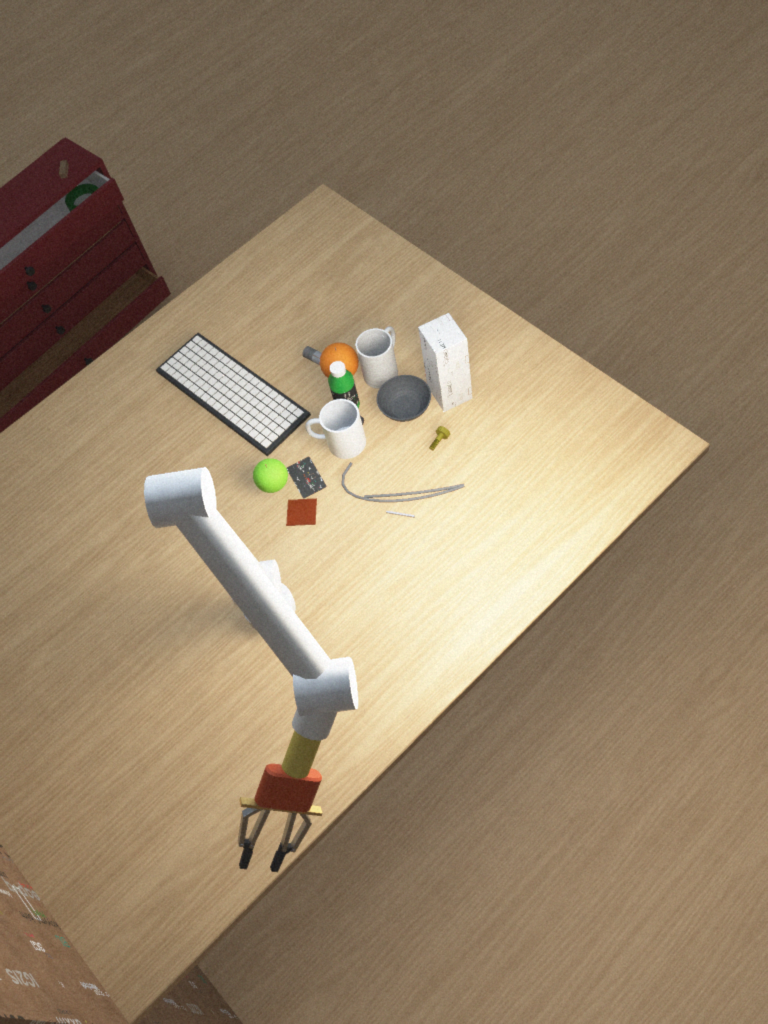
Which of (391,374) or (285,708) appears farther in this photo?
(391,374)

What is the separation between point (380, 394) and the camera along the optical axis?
6.750 ft

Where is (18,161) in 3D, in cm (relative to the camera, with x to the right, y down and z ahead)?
(-141.5, -135.7, 386.3)

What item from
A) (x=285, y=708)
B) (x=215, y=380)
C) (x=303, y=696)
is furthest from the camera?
(x=215, y=380)

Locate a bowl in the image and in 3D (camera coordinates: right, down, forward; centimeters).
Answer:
[404, 398], at (4.3, -23.7, 207.9)

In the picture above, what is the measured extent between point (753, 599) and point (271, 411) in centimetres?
138.7

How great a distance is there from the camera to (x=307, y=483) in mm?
2012

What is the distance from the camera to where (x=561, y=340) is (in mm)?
3108

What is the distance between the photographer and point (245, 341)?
7.269ft

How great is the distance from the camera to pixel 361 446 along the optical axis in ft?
6.63

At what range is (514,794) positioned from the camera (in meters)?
2.46

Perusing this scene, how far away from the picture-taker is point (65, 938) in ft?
5.35

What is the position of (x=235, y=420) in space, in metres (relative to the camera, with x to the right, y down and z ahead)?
(-0.311, -0.192, 2.092)

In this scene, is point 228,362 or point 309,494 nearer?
point 309,494

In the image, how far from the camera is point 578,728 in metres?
2.51

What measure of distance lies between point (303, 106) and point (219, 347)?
1991mm

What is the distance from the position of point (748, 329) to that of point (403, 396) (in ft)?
4.81

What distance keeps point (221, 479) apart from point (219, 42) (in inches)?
108.36
